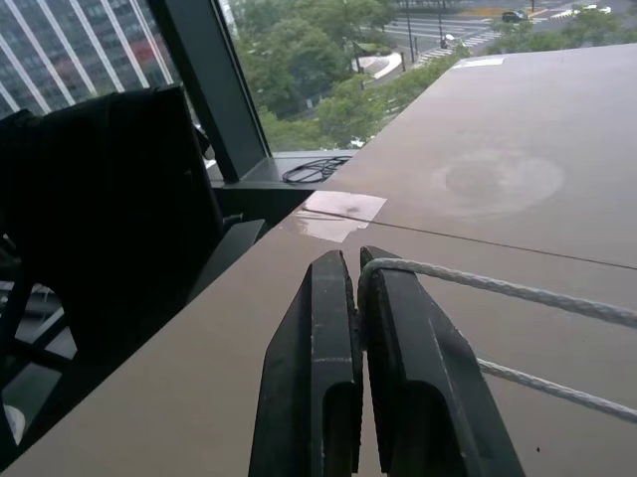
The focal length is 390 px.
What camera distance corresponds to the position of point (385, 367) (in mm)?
62

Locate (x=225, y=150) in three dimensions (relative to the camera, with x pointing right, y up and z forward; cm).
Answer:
(-35.4, 34.3, 149.4)

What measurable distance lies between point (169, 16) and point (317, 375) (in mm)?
1499

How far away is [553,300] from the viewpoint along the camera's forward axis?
0.271ft

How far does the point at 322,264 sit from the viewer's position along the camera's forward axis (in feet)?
0.277

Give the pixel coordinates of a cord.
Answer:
(518, 290)

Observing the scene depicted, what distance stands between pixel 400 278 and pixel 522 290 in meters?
0.030

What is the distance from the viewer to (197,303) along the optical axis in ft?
1.013

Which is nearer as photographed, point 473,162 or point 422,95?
point 473,162

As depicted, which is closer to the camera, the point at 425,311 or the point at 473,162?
the point at 425,311

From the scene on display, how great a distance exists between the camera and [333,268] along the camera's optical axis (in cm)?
8.3

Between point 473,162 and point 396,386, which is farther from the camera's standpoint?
point 473,162

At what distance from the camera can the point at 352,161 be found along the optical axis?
470 mm

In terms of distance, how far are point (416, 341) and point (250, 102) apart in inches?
67.48

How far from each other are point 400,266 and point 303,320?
0.073 feet

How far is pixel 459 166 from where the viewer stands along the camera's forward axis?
0.392 metres

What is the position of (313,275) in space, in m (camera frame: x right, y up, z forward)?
(-0.001, -0.007, 0.081)

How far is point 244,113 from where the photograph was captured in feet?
5.301
